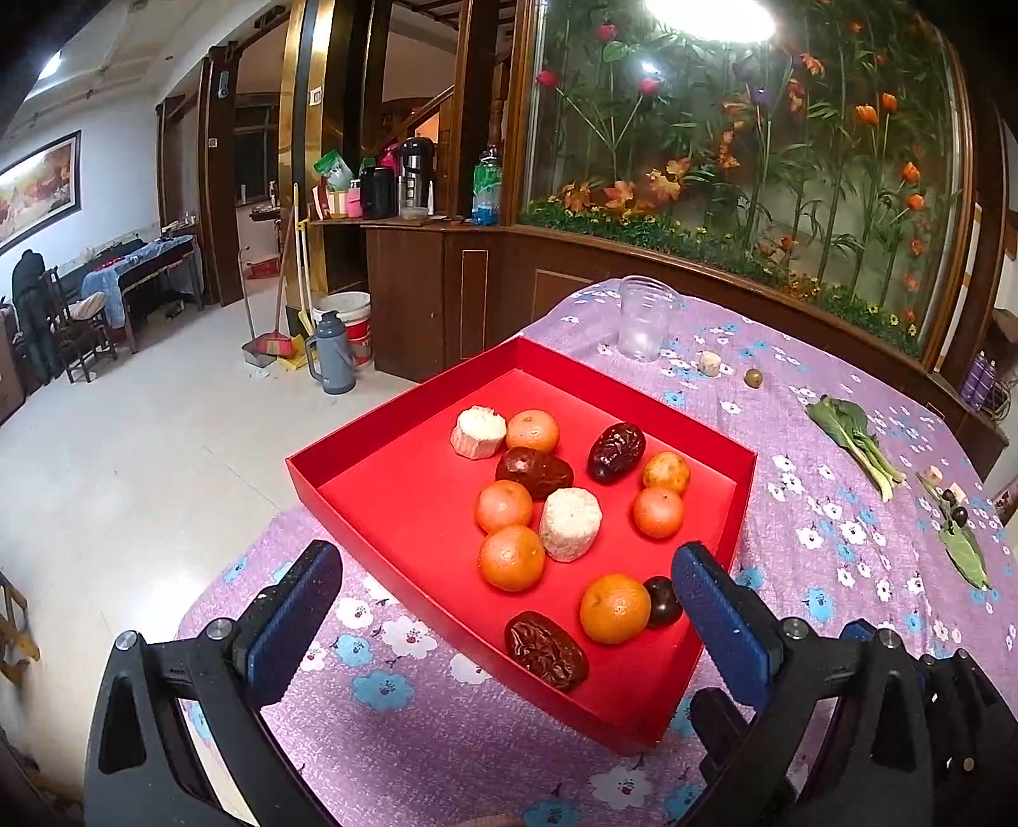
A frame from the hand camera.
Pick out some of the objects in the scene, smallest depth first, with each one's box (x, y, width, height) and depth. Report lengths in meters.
1. brown dried date: [505, 611, 84, 81]; 0.151 m
2. dark round fruit: [643, 576, 40, 53]; 0.169 m
3. white corn cob piece: [539, 488, 63, 74]; 0.200 m
4. brown dried date: [495, 447, 79, 53]; 0.235 m
5. red box: [287, 338, 469, 416]; 0.238 m
6. white corn cob piece: [450, 406, 56, 53]; 0.257 m
7. brown dried date: [587, 422, 59, 61]; 0.259 m
8. clear plastic cup: [617, 275, 59, 86]; 0.405 m
9. white corn cob piece: [698, 351, 24, 26]; 0.424 m
10. blue thermos: [305, 310, 51, 85]; 1.643 m
11. white bucket: [312, 291, 60, 76]; 1.710 m
12. red box: [249, 256, 31, 23]; 3.339 m

